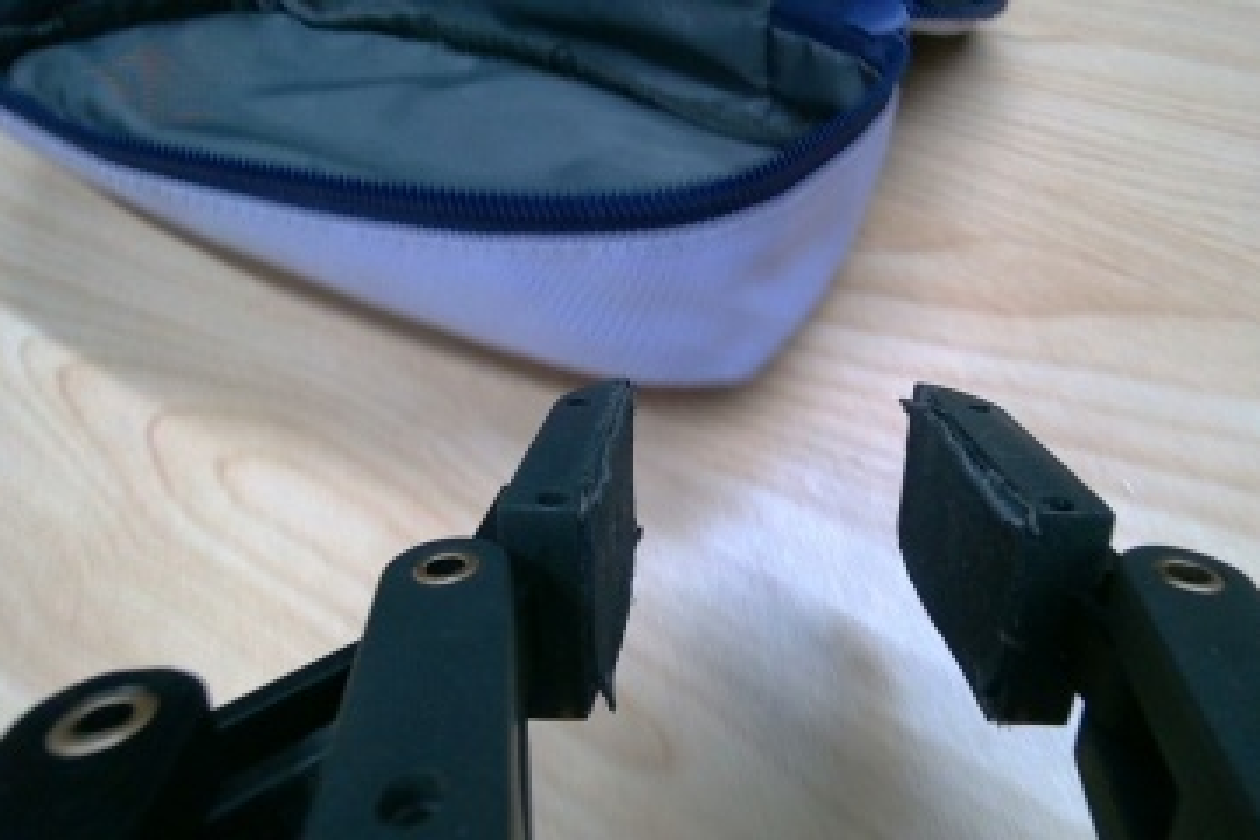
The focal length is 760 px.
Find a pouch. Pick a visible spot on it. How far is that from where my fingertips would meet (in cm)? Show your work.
Where the fingertips would meet: pixel (769, 463), depth ≈ 11.2 cm
Pouch: pixel (565, 173), depth ≈ 18.8 cm
Ahead = object depth - fingertip depth = 18.8 - 11.2 = 7.6 cm
Right of the fingertips ≈ -4.4 cm
Down from the fingertips ≈ -6.7 cm
Distance = sqrt(ahead^2 + right^2 + down^2) = sqrt(7.6^2 + (-4.4)^2 + (-6.7)^2) = 11.0 cm
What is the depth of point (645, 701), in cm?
11.9
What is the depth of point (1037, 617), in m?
0.07
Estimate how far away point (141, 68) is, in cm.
19.9
